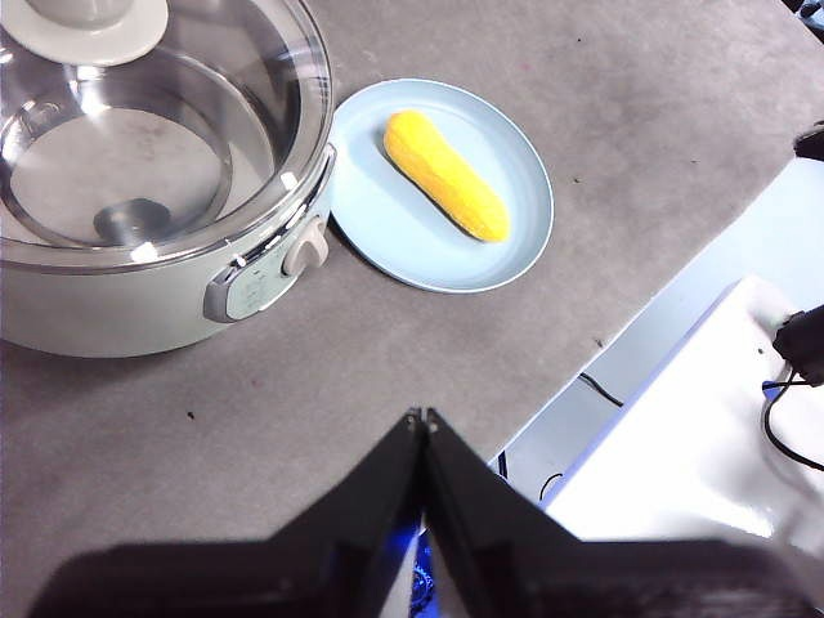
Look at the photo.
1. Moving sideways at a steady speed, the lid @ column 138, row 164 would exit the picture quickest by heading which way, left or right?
left
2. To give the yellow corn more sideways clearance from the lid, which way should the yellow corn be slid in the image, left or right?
right
